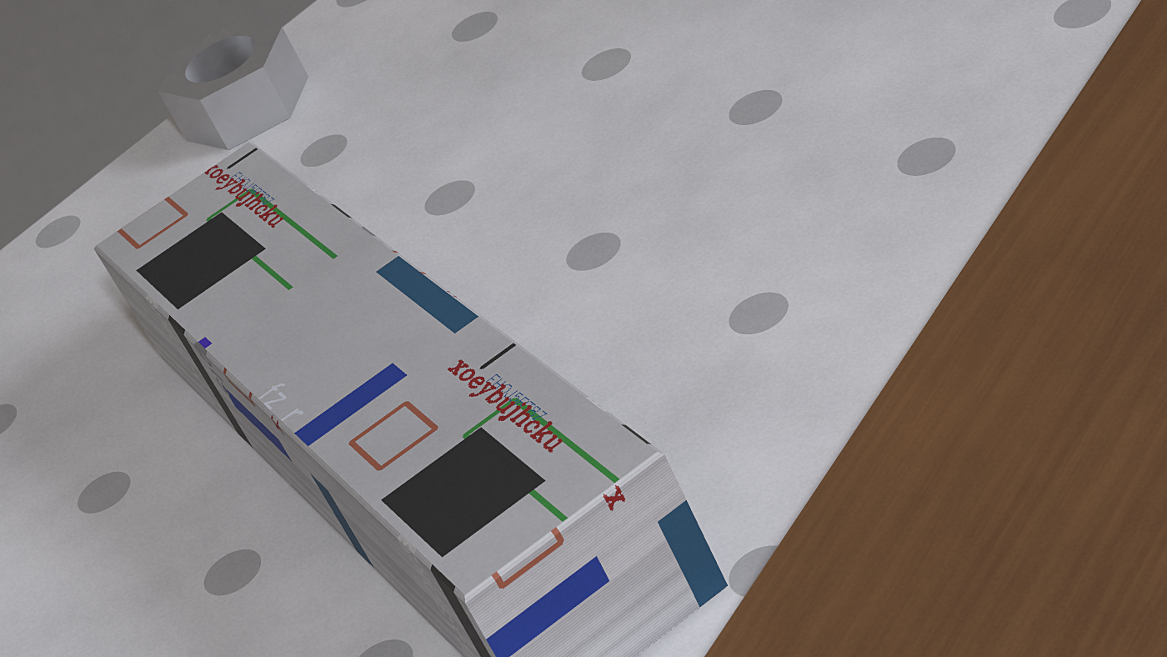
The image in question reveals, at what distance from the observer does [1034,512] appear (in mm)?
459

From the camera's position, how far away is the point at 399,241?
0.612 meters

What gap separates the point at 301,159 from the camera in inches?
25.95

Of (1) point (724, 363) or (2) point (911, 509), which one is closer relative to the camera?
(2) point (911, 509)

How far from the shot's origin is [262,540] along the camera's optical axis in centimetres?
54.2

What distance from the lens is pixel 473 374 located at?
496 millimetres

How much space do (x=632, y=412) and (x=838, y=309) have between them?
47 mm

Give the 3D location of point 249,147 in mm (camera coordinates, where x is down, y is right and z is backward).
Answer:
(-42, -78, -598)

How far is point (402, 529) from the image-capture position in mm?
467

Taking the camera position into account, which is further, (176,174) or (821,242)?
(176,174)

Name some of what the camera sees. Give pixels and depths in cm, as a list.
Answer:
- box (413, 421): 49.1 cm

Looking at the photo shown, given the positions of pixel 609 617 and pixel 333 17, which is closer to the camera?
pixel 609 617

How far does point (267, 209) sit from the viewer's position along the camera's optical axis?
22.55 inches

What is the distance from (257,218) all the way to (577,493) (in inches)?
5.74

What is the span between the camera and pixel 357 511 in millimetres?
490

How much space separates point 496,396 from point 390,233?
137 mm

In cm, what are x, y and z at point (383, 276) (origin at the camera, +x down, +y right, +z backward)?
(-1.1, -4.1, -53.4)

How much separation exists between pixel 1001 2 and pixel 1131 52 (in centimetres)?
4.6
